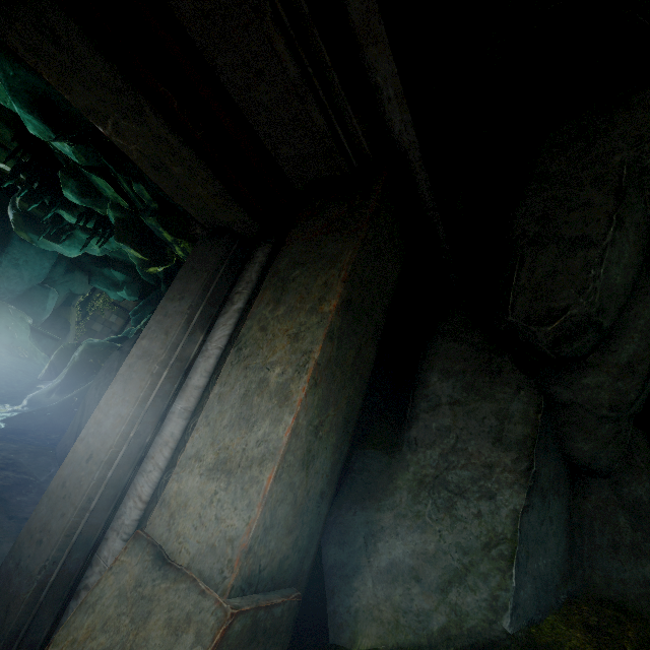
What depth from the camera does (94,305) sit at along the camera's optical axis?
31.9m

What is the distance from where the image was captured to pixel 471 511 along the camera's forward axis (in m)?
2.12

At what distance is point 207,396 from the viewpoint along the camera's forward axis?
221 cm

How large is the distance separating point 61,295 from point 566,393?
31.8 metres

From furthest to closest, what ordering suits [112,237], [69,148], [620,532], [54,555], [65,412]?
[112,237] > [69,148] > [65,412] > [620,532] > [54,555]

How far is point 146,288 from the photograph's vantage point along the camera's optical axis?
75.7 feet

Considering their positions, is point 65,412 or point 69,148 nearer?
point 65,412

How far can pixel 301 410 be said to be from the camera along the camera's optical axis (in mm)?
1500

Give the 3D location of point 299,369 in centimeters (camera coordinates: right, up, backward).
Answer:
(-13, -21, -157)

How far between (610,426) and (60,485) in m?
3.92

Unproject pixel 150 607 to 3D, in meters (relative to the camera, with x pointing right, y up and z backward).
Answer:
(-0.68, -1.11, -1.28)

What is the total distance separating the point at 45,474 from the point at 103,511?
4567mm

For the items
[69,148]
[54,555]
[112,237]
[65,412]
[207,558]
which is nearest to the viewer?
[207,558]

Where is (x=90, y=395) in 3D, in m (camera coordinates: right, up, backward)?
(-4.44, -1.34, -6.17)

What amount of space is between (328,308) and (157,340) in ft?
5.23

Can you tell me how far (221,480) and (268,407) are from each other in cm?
38

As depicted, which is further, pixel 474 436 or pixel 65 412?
pixel 65 412

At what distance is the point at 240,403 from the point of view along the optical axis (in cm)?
165

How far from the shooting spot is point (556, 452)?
2.45 metres

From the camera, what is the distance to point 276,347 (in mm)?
1719

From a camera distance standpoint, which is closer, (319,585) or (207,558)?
(207,558)

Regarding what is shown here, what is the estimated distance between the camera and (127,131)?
2146 millimetres

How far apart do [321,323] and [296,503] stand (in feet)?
2.82
